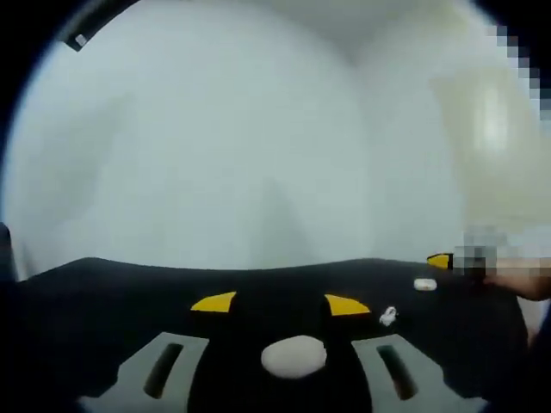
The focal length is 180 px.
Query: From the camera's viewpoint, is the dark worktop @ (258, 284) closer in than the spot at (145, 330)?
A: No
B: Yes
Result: A: No
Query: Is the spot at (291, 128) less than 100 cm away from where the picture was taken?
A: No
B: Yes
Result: B: Yes
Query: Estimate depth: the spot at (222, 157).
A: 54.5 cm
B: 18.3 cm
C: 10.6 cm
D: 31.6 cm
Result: A: 54.5 cm
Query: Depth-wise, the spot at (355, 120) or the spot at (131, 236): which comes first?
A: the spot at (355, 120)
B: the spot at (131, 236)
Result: B: the spot at (131, 236)
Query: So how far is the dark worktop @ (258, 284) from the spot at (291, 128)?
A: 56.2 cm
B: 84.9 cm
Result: A: 56.2 cm
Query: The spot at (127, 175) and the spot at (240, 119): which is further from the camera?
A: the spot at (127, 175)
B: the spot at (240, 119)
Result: B: the spot at (240, 119)
